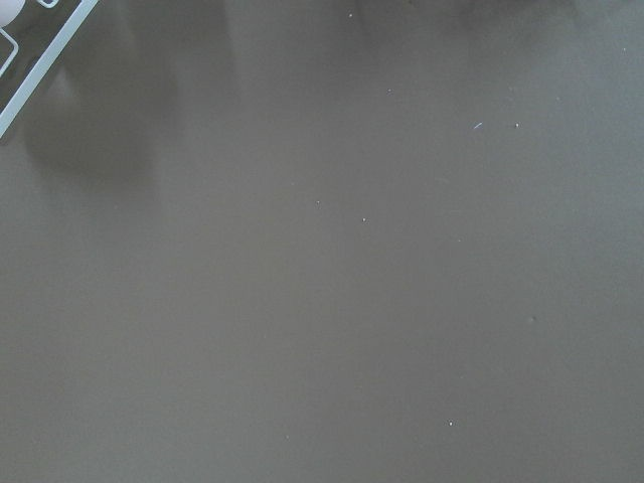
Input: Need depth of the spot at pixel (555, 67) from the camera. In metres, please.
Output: 0.403 m from the camera.
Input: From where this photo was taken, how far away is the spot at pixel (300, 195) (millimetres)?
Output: The spot at pixel (300, 195) sits about 401 mm away.
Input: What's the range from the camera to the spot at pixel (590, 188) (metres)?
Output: About 0.393 m.
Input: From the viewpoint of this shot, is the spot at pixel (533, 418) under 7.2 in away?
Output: No.
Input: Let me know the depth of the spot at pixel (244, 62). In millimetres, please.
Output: Approximately 413 mm.
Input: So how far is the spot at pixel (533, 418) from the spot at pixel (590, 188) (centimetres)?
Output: Somewhere around 19.6 cm.
